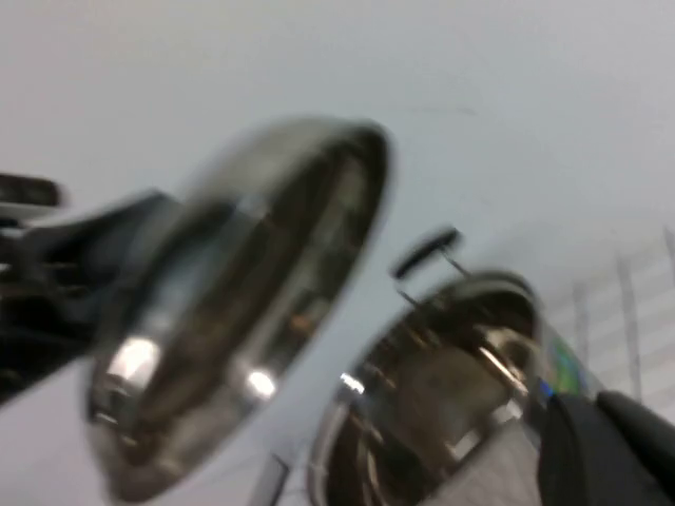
1. How far apart, point to point, are the point at <284, 429> and the pot at pixel <443, 401>?
Approximately 12.8 inches.
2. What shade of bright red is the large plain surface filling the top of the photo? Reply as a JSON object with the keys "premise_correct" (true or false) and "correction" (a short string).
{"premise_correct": false, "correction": "The surface is whitish grey, not bright red."}
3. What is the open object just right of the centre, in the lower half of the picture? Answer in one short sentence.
It is a shiny metal cooking pot.
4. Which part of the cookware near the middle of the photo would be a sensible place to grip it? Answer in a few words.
By its dark side handle
